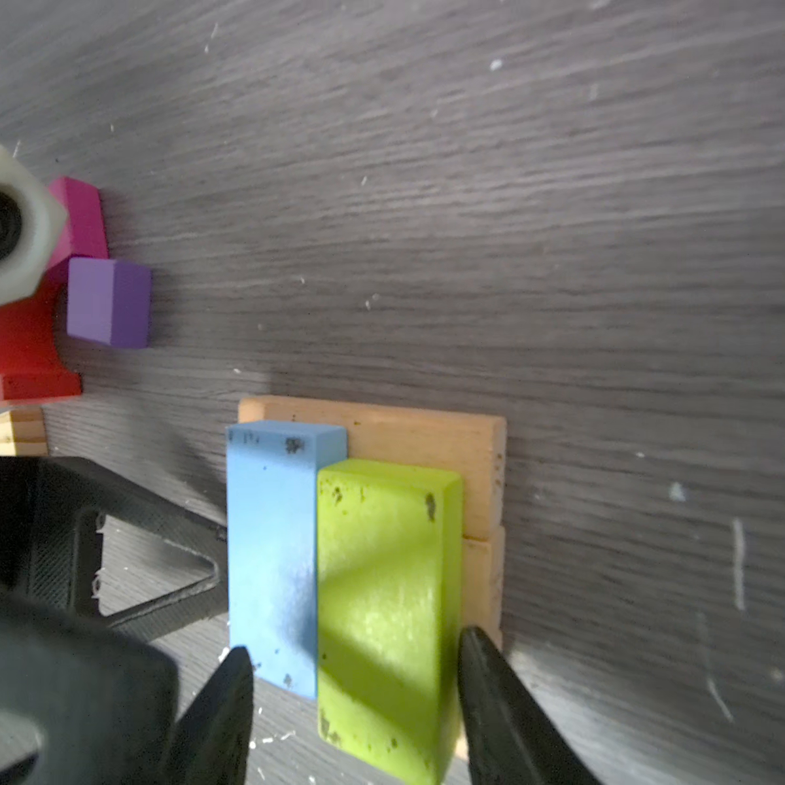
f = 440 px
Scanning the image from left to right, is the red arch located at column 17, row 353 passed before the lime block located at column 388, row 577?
yes

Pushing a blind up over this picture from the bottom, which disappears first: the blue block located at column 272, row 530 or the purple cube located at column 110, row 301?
the blue block

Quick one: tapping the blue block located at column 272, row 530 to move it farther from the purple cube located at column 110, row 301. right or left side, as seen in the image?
left

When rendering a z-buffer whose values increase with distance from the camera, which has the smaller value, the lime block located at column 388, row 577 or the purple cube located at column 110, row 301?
the lime block

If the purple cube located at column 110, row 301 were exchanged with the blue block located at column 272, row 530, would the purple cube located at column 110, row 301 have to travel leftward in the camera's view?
no

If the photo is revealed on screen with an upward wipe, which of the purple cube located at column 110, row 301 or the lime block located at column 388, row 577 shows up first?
the lime block

